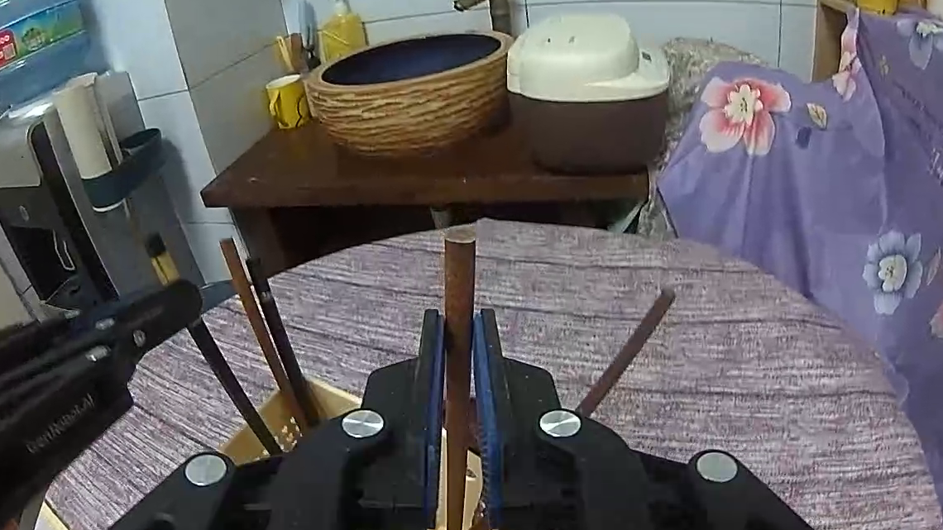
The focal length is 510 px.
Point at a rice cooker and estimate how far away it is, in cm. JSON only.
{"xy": [586, 89], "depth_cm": 63.2}
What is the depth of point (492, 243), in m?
0.603
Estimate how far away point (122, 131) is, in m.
0.861
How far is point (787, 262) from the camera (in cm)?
62.0
